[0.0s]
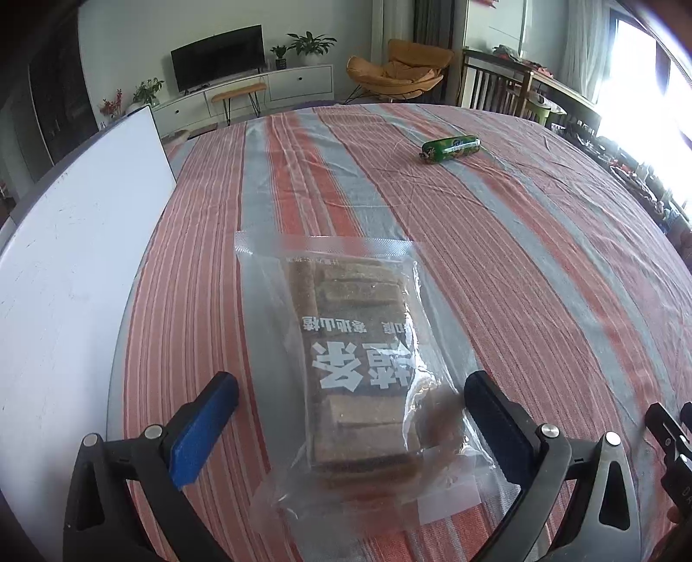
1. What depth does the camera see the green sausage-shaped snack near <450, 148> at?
Approximately 22.3 centimetres.
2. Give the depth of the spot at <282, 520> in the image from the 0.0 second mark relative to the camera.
Approximately 7.7 centimetres.
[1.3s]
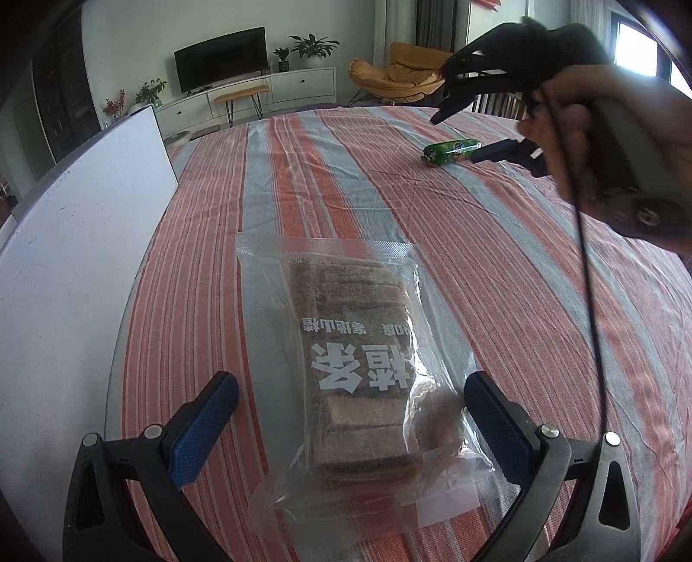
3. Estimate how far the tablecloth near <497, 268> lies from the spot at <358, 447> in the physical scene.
Approximately 13.8 centimetres.
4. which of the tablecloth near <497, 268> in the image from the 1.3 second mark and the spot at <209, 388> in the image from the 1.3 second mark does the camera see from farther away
The tablecloth near <497, 268> in the image from the 1.3 second mark.
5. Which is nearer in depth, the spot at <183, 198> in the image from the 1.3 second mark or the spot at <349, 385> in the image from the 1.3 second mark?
The spot at <349, 385> in the image from the 1.3 second mark.
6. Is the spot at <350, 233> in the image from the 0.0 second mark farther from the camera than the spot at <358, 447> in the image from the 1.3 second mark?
Yes.
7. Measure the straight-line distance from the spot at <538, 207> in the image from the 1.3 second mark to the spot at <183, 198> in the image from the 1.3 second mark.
Approximately 34.6 centimetres.
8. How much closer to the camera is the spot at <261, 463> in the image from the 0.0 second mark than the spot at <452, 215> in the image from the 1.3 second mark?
9.4 centimetres.
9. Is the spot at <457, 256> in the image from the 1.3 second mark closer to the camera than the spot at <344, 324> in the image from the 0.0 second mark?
No.
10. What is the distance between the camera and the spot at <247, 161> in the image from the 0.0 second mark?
Approximately 24.0 centimetres.
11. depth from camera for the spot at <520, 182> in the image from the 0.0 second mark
Approximately 22.5 centimetres.
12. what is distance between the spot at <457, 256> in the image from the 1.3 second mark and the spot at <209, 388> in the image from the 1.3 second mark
Approximately 15.5 centimetres.
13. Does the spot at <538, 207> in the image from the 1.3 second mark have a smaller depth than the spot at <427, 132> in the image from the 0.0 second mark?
Yes.
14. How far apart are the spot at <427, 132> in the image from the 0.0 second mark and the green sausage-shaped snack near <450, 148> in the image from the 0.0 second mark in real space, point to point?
Approximately 9.2 centimetres.
